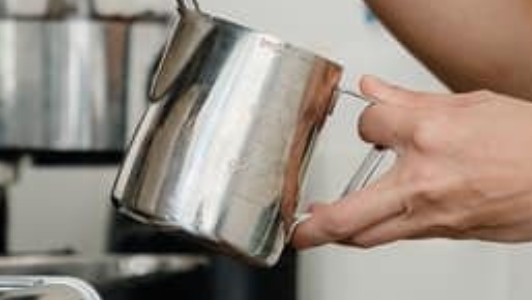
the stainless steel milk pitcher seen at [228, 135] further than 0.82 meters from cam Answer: Yes.
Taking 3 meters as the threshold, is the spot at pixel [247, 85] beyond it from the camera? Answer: No.
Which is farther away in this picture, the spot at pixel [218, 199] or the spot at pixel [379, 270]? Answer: The spot at pixel [379, 270].
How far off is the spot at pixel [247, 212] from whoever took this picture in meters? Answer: 1.39 meters.
